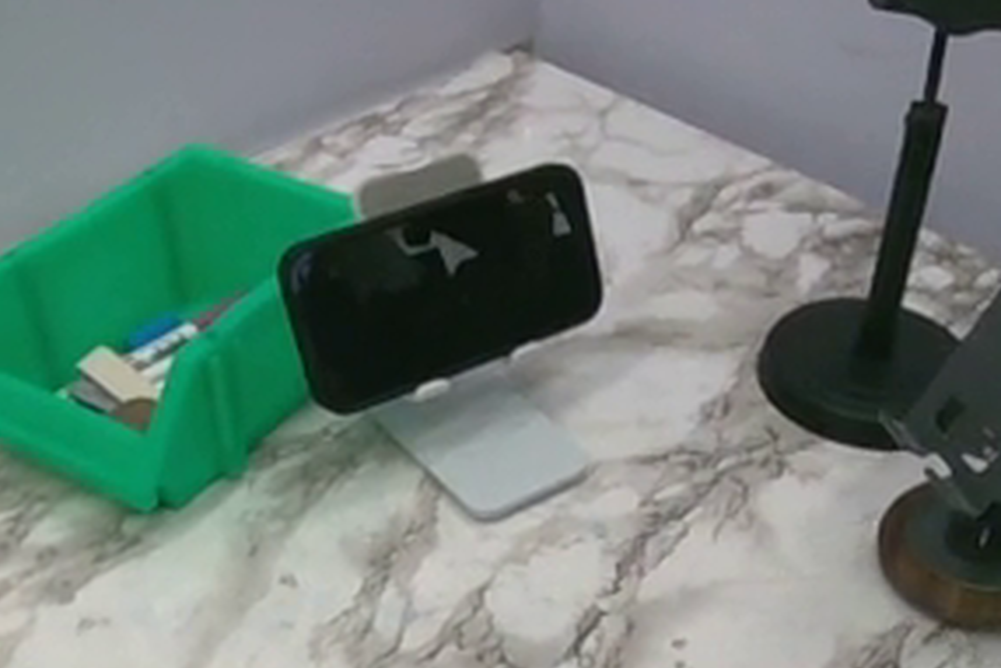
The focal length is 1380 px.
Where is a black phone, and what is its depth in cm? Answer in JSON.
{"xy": [414, 295], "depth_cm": 58.9}
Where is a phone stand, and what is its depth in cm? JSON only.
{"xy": [467, 431], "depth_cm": 65.0}
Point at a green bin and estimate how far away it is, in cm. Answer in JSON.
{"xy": [187, 239], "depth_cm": 69.2}
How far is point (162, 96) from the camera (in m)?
0.777
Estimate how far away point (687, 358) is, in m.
0.715
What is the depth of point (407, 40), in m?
0.904
